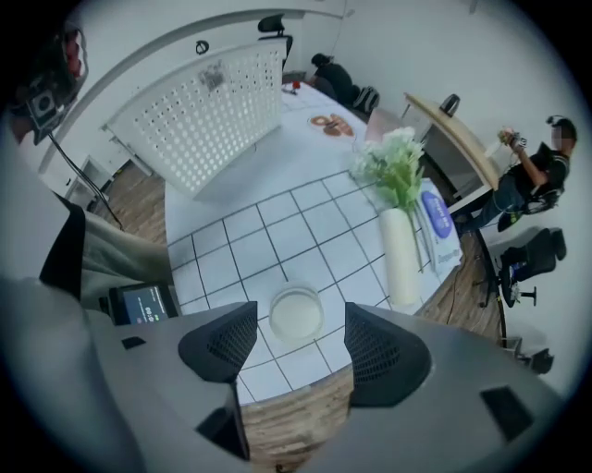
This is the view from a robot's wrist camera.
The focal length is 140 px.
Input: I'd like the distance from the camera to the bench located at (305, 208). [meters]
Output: Estimated at 0.299 meters.
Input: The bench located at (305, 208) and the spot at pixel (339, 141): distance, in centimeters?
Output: Roughly 21.9 centimeters.
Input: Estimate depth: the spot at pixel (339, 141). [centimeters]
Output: I'd estimate 32.8 centimeters.
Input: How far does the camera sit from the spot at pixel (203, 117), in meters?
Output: The camera is 0.175 meters from the spot at pixel (203, 117).
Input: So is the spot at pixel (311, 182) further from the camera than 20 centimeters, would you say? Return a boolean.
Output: True
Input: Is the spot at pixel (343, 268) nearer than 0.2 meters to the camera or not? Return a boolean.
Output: False
